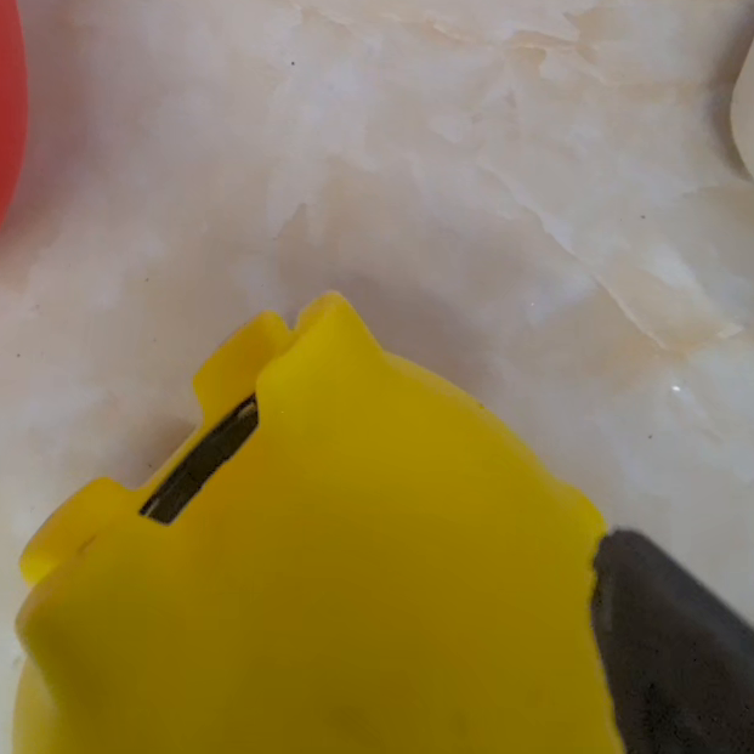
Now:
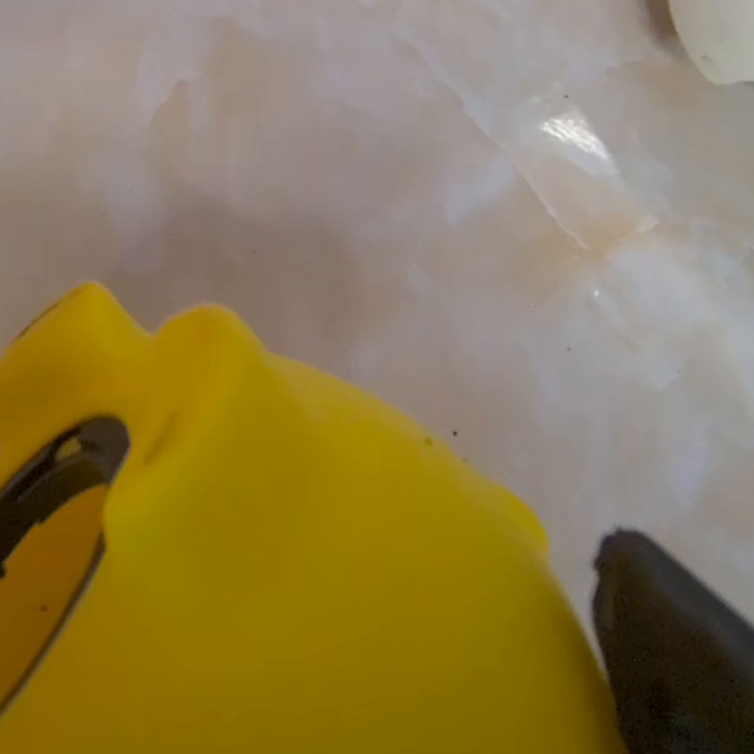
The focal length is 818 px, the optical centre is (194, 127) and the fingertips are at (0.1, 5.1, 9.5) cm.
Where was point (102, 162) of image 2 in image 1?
[242, 263]
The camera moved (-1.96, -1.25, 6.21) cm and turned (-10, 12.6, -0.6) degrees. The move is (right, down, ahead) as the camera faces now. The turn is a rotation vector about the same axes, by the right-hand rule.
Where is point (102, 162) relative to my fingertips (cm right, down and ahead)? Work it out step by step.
In image 1: (242, 263)
Lens distortion: small, but non-square pixels can throw off triangulation
Depth by eye ≈ 18.1 cm
Right of the camera = (x - centre x) * depth / focal length = (102 - 194) * 18.1 / 818 = -2.0 cm
Down from the camera = (y - centre y) * depth / focal length = (162 - 127) * 18.1 / 818 = 0.8 cm
From the fingertips = (right, down, depth) - fingertips = (-2.0, 0.8, 18.1) - (0.1, 5.1, 9.5) = (-2.1, -4.3, 8.6) cm
Between the fingers? no
